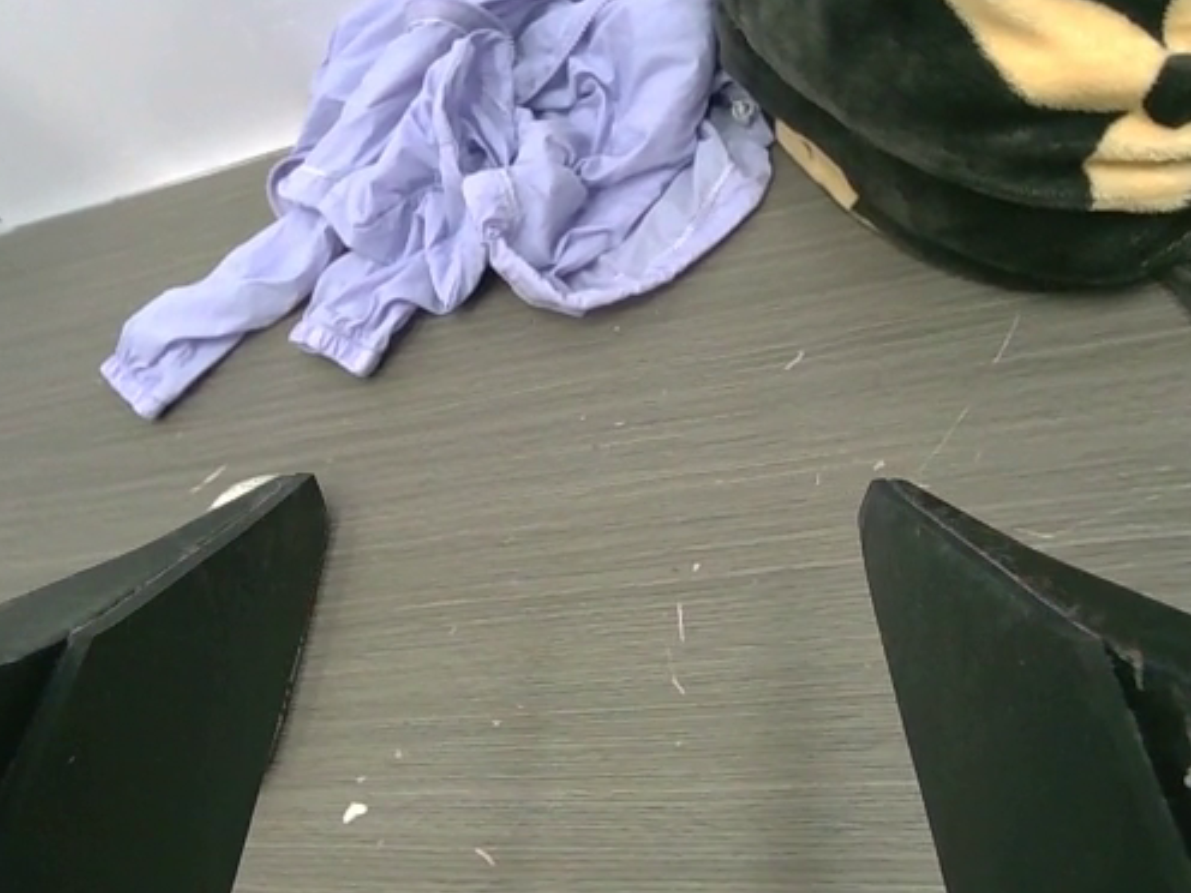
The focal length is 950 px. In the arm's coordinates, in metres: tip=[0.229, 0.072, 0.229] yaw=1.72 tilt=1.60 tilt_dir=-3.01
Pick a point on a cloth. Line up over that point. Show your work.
Cloth: pixel (531, 123)
Going straight down, the gripper lands at: (846, 869)
Offset right in the image ~ -0.101 m
Offset up in the image ~ 0.386 m
Image right, in the arm's axes = (cos(yaw), sin(yaw)) = (cos(1.72), sin(1.72)) = (-0.149, 0.989)
Image up, in the arm's axes = (-sin(yaw), cos(yaw)) = (-0.989, -0.149)
Move = offset right * image right + offset up * image up = -0.101 * (-0.149, 0.989) + 0.386 * (-0.989, -0.149) = (-0.367, -0.157) m
Goal = tip + move = (0.229, 0.072) + (-0.367, -0.157) = (-0.138, -0.085) m
Distance to move = sqrt((-0.367)**2 + (-0.157)**2) = 0.399 m
Lined up before moving (within 0.02 m)? 0.399 >= 0.02, so no
